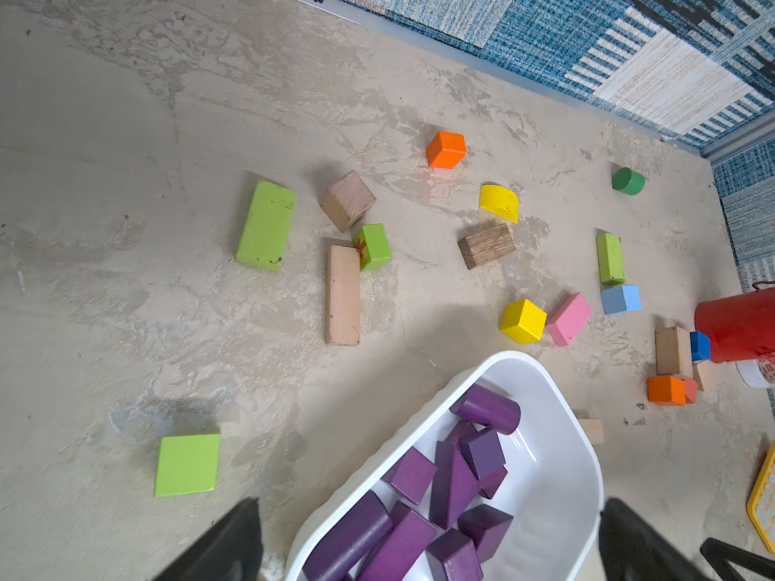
Would pulling the white storage bin near (551, 490) to the left bring it closer to the centre of the photo? yes
If the lime-green block near (188, 459) were mistakenly moved to exactly where the purple cube near (408, 477) is, would it shift to the left or right? right
With x counting up from the image's left edge, would assigning the lime-green block near (188, 459)'s x to the purple cube near (408, 477) by mistake give an x that is too small or too large? too small
